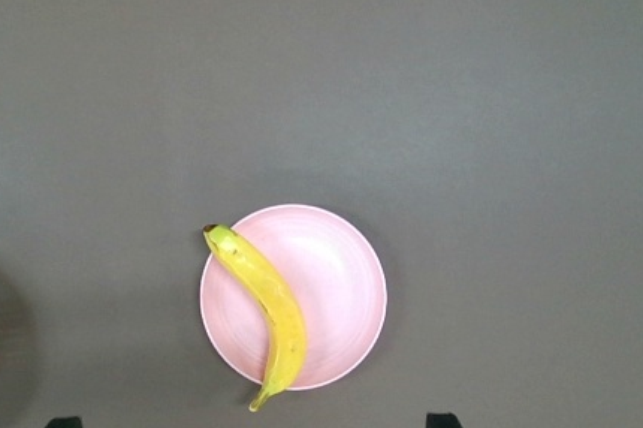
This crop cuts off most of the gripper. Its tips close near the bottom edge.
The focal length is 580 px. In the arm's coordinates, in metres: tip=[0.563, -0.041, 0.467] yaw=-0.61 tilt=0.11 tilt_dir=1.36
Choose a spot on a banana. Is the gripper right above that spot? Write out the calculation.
Banana: at (232, 249)
Going straight down, the gripper lands at: (298, 263)
Error right in the picture ≈ -0.065 m
Error up in the picture ≈ 0.019 m
Picture right, in the arm's axes = (cos(yaw), sin(yaw)) = (cos(-0.61), sin(-0.61)) = (0.820, -0.573)
Picture up, in the arm's axes = (-sin(yaw), cos(yaw)) = (0.573, 0.820)
Move = error right · picture right + error up · picture up = -0.065 · (0.820, -0.573) + 0.019 · (0.573, 0.820) = (-0.042, 0.053) m
Target = tip + move = (0.563, -0.041) + (-0.042, 0.053) = (0.521, 0.012) m
Length of the move = √((-0.042)² + 0.053²) = 0.068 m
Lined up (within 0.02 m)? 0.068 ≥ 0.02, so no
